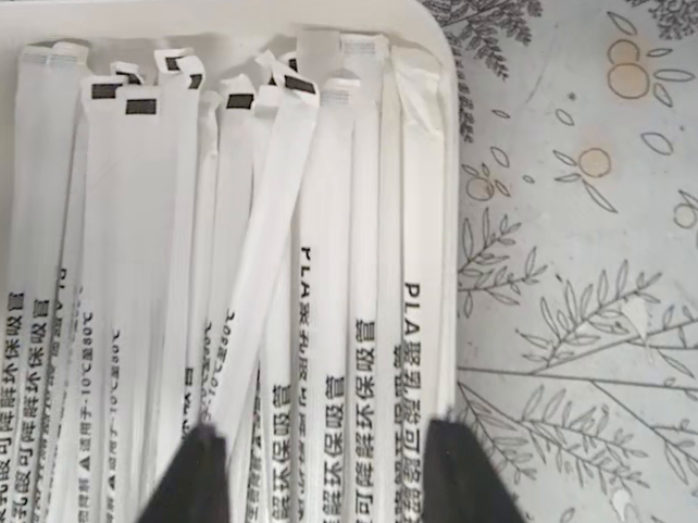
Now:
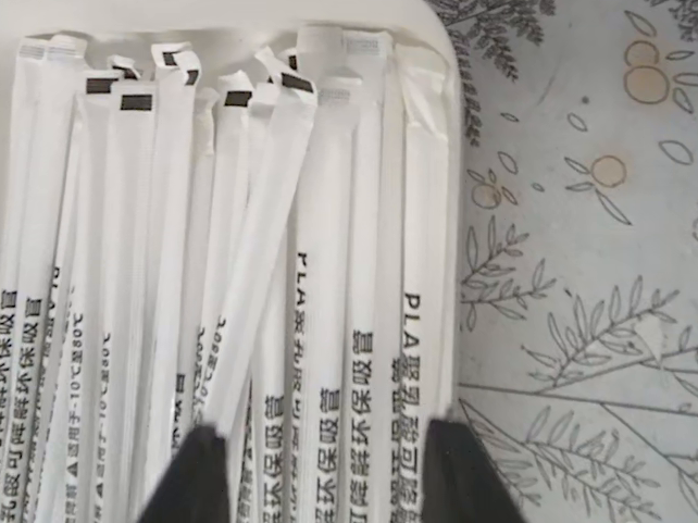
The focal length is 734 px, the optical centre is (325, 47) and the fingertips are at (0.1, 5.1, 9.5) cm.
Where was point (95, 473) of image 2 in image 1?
[107, 466]
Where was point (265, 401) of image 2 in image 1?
[272, 391]
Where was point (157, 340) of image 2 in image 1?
[165, 336]
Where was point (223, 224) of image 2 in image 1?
[229, 223]
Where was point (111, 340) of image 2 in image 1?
[121, 338]
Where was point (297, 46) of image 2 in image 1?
[297, 49]
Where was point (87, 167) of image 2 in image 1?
[93, 171]
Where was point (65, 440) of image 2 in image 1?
[77, 436]
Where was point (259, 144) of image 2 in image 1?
[262, 144]
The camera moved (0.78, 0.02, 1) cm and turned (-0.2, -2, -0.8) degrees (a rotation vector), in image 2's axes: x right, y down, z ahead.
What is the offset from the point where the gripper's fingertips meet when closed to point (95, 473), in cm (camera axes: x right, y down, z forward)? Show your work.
Same point in image 1: (107, 466)
Lens distortion: small
With the camera's turn undone = (107, 466) rotated by (0.2, 2, 0.8) degrees = (129, 456)
Parallax in x = 129 - 95 = 34 px
Pixels from centre = 129 - 325 = -196 px
Depth = (focal length * move right - pixels from centre * move ahead) / parallax = (734 * 0.78 - (-196) * 1) / 34 = (572.52 - (-196)) / 34 = 768.52 / 34 = 22.6 cm
Right of the camera: about -7.1 cm
Down from the camera: about 12.3 cm
From the fingertips = (right, down, depth) - fingertips = (-7.1, 12.3, 22.6) - (0.1, 5.1, 9.5) = (-7.2, 7.2, 13.1) cm
Is that point where the fingertips would close? no
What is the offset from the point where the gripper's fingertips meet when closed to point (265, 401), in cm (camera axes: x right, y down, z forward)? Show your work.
Same point in image 1: (272, 391)
Lens distortion: small
With the camera's turn undone = (272, 391) rotated by (0.2, 2, 0.8) degrees = (293, 387)
Parallax in x = 293 - 265 = 28 px
Pixels from centre = 293 - 325 = -32 px
Depth = (focal length * move right - pixels from centre * move ahead) / parallax = (734 * 0.78 - (-32) * 1) / 28 = (572.52 - (-32)) / 28 = 604.52 / 28 = 21.6 cm
Right of the camera: about -1.7 cm
Down from the camera: about 9.7 cm
From the fingertips = (right, down, depth) - fingertips = (-1.7, 9.7, 21.6) - (0.1, 5.1, 9.5) = (-1.8, 4.6, 12.1) cm
Is that point where the fingertips would close? no
